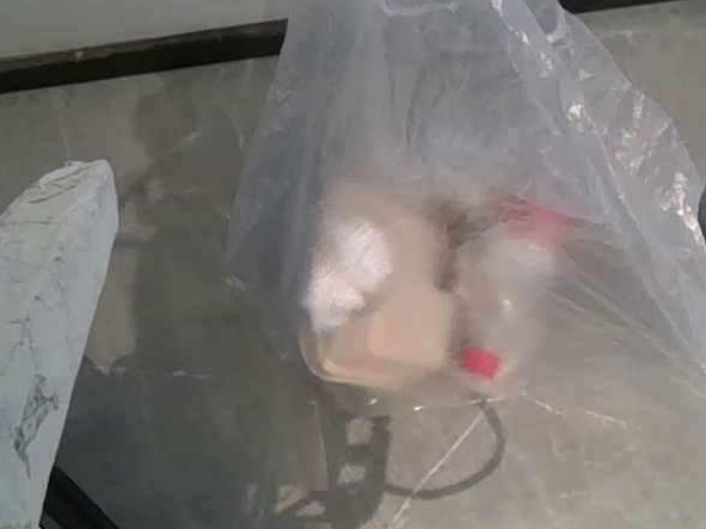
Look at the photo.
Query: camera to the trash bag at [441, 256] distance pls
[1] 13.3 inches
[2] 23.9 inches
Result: 2
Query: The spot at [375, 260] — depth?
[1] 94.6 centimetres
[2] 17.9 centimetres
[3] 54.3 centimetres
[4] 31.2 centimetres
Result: 3
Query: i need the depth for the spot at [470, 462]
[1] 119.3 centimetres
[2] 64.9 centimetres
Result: 2
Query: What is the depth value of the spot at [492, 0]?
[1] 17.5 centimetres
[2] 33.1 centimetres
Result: 2
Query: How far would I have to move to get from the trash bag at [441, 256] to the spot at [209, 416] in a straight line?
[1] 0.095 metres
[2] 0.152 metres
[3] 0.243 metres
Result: 3
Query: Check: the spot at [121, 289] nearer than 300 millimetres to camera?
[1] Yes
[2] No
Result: 2
